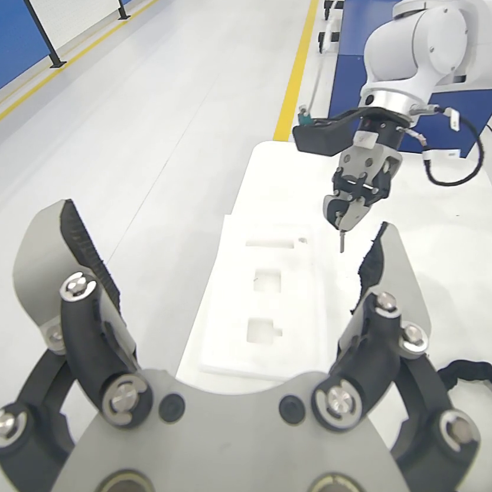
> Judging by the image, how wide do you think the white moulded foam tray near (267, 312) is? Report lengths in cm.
20.0 cm
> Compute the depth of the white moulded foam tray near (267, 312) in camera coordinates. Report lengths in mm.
484 mm
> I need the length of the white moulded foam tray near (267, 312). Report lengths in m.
0.289 m
